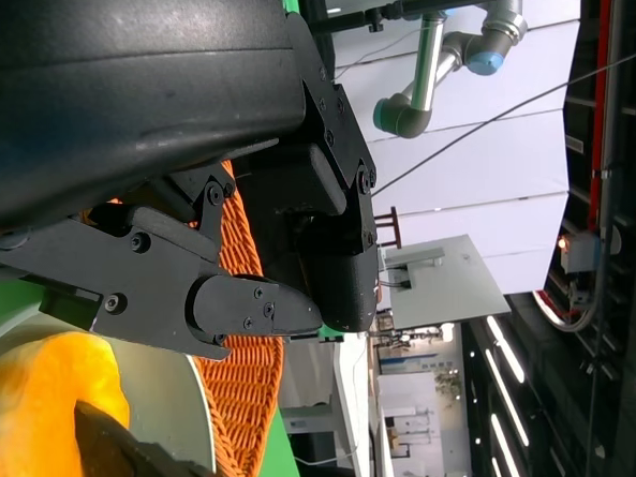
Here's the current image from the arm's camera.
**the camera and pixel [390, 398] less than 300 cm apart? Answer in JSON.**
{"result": false}

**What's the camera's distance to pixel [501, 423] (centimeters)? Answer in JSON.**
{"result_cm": 534.8}

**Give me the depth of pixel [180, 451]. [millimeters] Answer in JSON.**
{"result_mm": 264}

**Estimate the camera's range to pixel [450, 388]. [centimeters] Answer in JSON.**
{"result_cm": 533.6}

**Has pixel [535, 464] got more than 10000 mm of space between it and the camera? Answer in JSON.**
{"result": false}

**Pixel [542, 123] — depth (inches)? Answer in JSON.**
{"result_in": 71.4}

